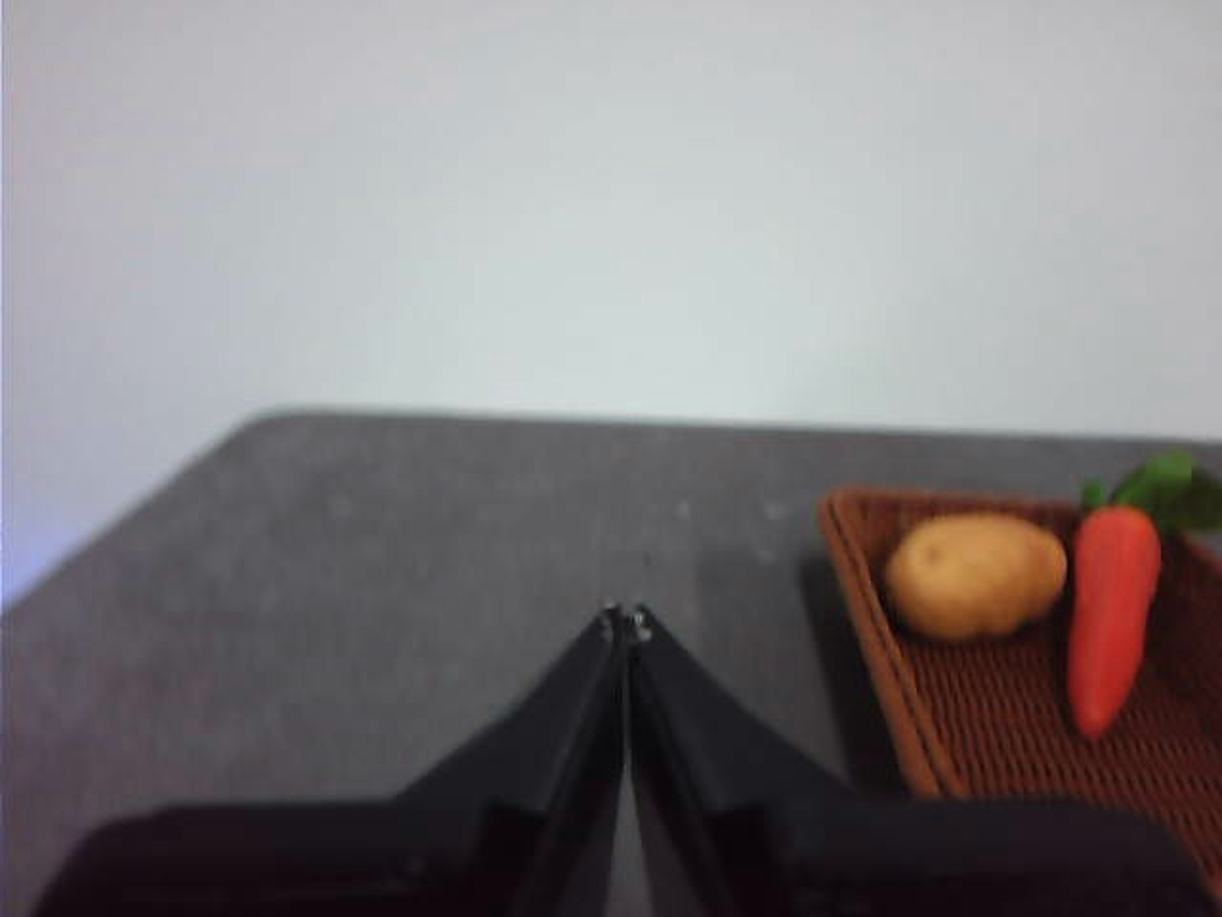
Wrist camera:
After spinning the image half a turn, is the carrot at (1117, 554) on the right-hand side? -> No
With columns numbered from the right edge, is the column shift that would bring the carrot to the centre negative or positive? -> Positive
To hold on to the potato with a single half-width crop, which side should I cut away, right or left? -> Left
